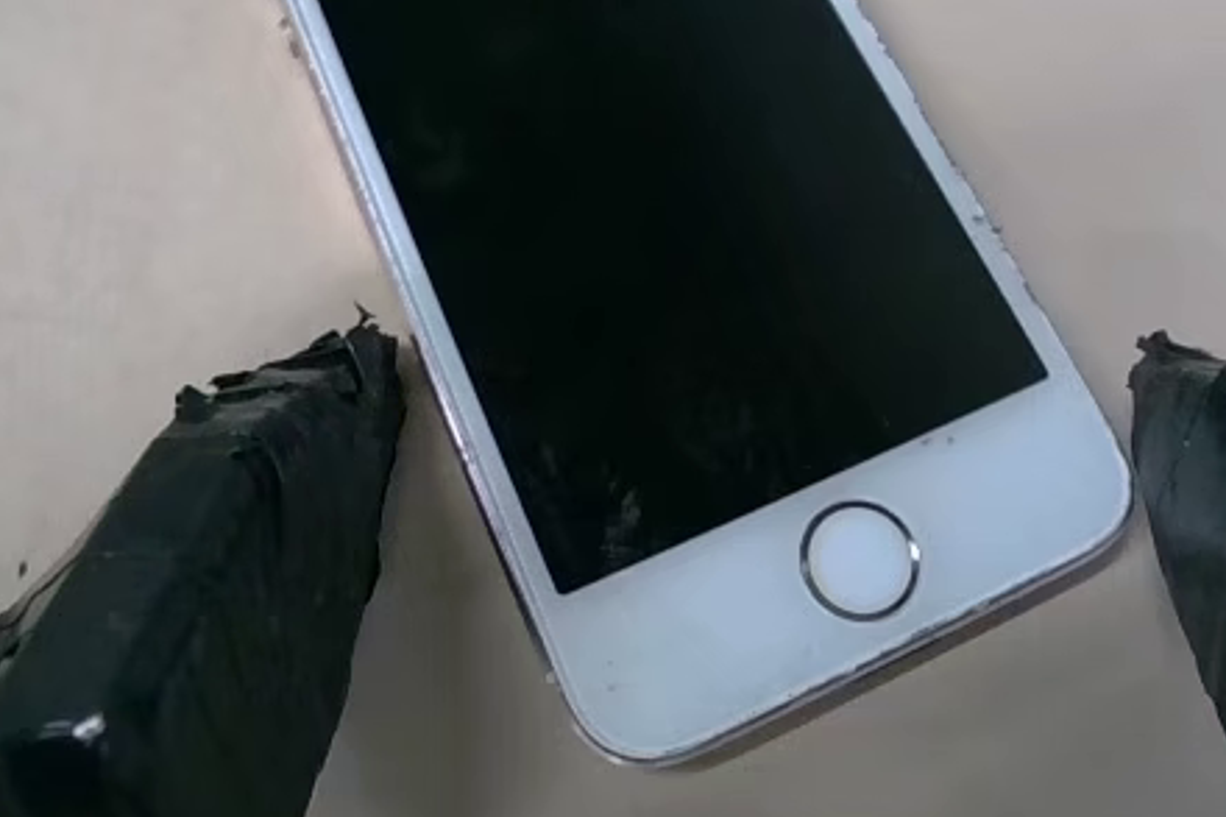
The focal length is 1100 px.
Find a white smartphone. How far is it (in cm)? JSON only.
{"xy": [781, 430], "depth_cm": 9.9}
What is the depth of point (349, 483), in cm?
8.3
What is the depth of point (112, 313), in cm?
10.6
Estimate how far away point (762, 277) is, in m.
0.105
